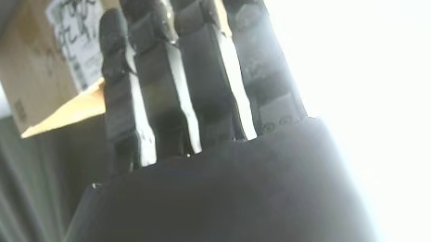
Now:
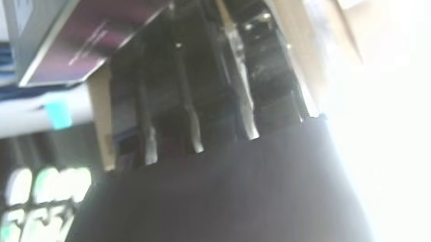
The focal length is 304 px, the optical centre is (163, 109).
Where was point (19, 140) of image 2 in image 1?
out of view
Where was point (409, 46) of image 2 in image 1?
out of view
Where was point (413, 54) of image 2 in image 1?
out of view
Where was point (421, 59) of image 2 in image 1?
out of view
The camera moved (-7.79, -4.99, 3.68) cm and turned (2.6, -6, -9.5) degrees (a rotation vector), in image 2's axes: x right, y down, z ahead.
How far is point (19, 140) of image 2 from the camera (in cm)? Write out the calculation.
In image 1: out of view, so can't triangulate
Depth by eye ≈ 81.9 cm
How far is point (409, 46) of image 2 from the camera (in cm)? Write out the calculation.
In image 1: out of view, so can't triangulate
Depth by eye ≈ 38.4 cm
